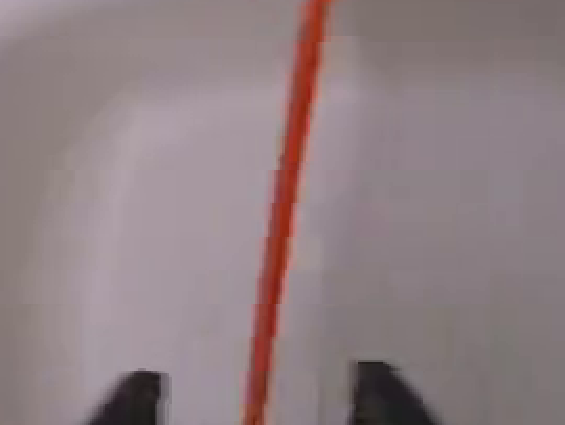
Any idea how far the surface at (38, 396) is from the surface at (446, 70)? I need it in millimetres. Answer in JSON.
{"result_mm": 107}
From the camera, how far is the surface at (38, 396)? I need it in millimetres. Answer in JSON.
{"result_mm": 176}
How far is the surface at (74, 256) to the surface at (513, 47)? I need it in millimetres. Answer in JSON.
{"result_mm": 100}
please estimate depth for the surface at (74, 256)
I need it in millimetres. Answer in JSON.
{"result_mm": 178}
